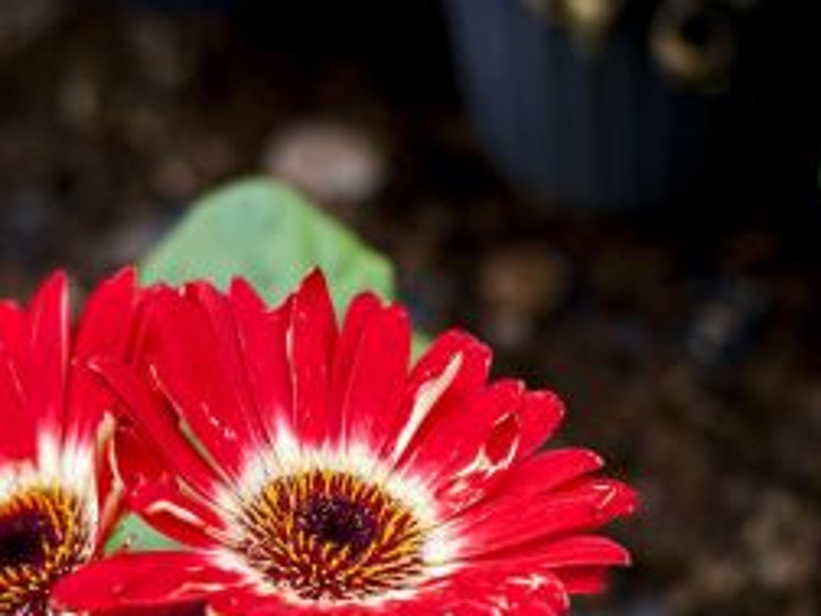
- What is the longest measurement of the yellow pollen ring at (330,536)? A rough figure will do.
- approximately 0.03 meters
